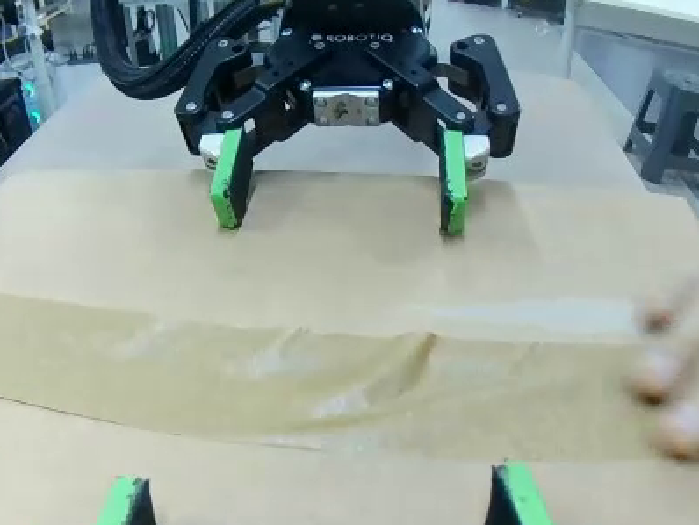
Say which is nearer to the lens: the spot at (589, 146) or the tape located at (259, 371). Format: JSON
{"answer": "tape located at (259, 371)"}
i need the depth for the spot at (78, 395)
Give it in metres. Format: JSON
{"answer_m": 0.188}
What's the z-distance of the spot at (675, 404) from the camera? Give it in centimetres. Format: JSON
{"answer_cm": 18.4}
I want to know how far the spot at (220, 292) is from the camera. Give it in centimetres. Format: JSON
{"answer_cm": 23.1}
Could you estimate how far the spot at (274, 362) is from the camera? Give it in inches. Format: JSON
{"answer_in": 8.0}
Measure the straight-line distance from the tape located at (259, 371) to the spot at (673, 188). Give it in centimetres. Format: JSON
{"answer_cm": 246.2}
